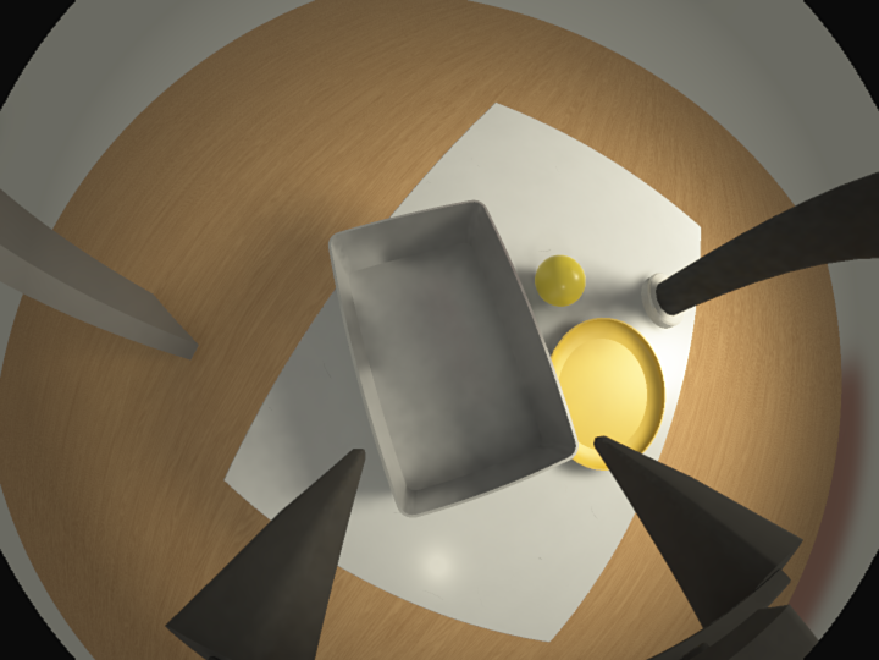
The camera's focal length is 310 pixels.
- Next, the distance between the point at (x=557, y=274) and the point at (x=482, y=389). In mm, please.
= 162
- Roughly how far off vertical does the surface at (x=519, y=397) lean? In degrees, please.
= 90
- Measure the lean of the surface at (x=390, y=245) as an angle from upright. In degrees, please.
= 0
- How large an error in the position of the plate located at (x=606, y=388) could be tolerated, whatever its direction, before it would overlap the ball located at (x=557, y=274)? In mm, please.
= 27
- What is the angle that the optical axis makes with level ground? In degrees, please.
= 74
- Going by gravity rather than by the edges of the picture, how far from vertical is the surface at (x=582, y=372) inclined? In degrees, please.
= 90
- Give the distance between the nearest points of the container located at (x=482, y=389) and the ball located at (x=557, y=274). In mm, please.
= 49
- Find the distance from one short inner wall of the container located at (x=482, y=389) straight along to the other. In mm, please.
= 285
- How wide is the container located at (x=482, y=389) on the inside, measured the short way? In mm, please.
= 172
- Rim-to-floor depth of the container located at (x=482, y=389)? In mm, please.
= 90
